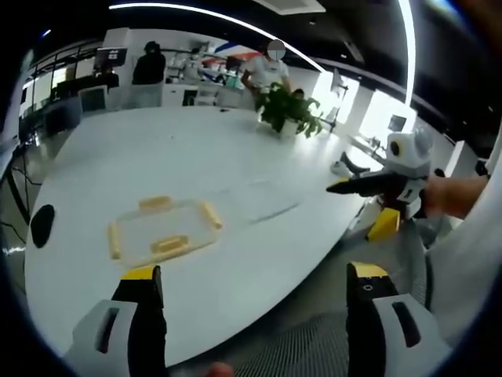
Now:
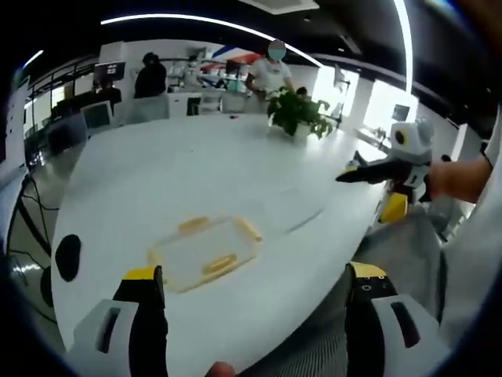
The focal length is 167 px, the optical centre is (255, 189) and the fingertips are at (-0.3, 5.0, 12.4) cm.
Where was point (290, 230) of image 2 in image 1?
[257, 220]
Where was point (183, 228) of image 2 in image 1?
[144, 205]
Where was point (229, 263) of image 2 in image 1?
[180, 245]
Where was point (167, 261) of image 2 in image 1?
[124, 236]
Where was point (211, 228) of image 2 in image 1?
[173, 209]
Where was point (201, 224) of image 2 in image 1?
[162, 204]
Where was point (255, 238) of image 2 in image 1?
[214, 224]
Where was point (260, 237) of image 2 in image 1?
[219, 224]
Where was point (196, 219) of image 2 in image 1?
[157, 198]
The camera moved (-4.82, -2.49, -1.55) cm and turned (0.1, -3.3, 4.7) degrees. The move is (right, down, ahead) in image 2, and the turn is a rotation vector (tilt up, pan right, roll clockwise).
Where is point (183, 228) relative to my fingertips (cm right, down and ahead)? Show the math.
Same point in image 1: (144, 205)
Lens distortion: too large to triangulate
Depth by eye: about 26.8 cm
Right of the camera: about -12.5 cm
Down from the camera: about 6.8 cm
Offset = (right, down, depth) - fingertips = (-12.5, 6.8, 26.8) - (-0.3, 5.0, 12.4) = (-12.2, 1.8, 14.4) cm
Between the fingers? no
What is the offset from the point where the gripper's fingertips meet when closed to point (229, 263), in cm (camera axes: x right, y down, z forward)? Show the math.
Same point in image 1: (180, 245)
Lens distortion: too large to triangulate
Depth by eye: about 23.5 cm
Right of the camera: about -3.9 cm
Down from the camera: about 11.3 cm
Offset = (right, down, depth) - fingertips = (-3.9, 11.3, 23.5) - (-0.3, 5.0, 12.4) = (-3.6, 6.3, 11.1) cm
Between the fingers? no
